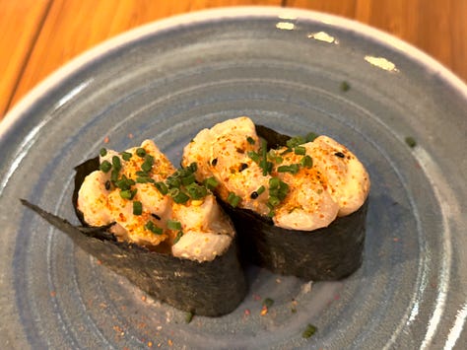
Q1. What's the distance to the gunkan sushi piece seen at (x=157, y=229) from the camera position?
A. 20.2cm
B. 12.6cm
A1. A

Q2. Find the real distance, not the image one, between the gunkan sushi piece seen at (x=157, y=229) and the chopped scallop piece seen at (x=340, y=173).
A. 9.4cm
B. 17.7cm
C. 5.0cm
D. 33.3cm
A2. C

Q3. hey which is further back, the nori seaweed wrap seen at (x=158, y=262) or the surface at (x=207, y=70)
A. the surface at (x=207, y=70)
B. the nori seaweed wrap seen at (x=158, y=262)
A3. A

